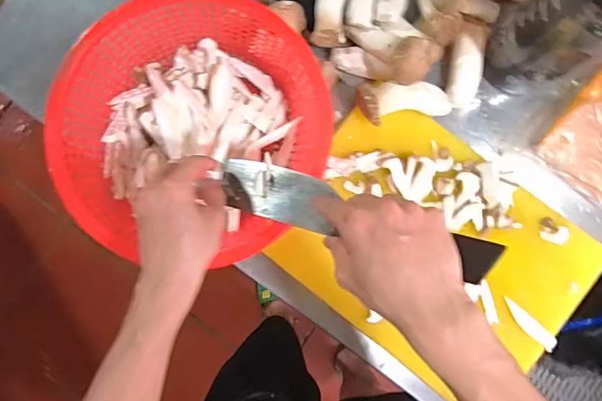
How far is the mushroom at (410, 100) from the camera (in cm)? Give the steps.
Edges: (356, 106), (451, 102)
Physical size ≈ 13.1 cm
Apparent size = sqrt((451 - 356)^2 + (106 - 102)^2) = 95 px
Focal length ≈ 450 px
Distance from the camera = focal length * physical size / apparent size = 450 * 13.1 / 95 = 62.1 cm
